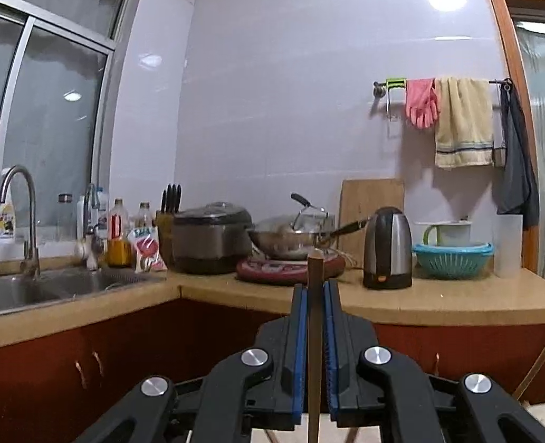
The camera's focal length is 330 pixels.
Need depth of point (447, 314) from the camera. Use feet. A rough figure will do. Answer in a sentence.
Looking through the camera, point (447, 314) is about 2 feet away.
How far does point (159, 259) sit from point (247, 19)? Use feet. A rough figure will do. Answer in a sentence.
The distance from point (247, 19) to point (159, 259) is 4 feet.
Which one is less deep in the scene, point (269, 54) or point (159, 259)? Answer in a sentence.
Depth-wise, of point (269, 54) and point (159, 259), the nearer is point (159, 259).
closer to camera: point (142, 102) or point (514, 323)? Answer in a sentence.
Measured from the camera, the closer of point (142, 102) and point (514, 323) is point (514, 323).
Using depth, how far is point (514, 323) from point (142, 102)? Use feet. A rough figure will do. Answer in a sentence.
A straight line from point (514, 323) to point (142, 102) would be 6 feet long.
